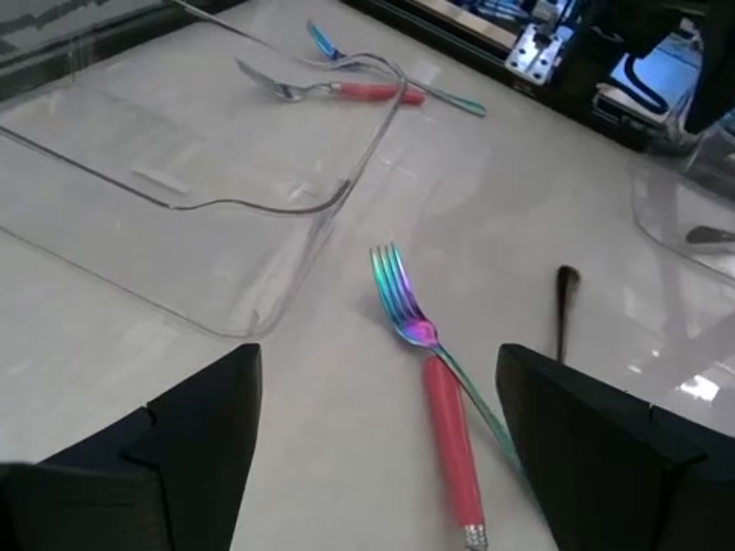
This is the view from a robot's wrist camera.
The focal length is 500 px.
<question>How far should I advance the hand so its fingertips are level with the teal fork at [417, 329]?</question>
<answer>Approx. 19.5 cm.</answer>
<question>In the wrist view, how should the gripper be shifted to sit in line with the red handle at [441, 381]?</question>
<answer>Shift it 5.4 cm right and 10.5 cm down.</answer>
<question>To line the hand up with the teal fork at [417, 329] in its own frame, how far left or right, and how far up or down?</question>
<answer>Move the gripper 4.2 cm right and 8.4 cm down.</answer>
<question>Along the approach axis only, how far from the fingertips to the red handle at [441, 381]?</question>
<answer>Roughly 16.7 cm.</answer>
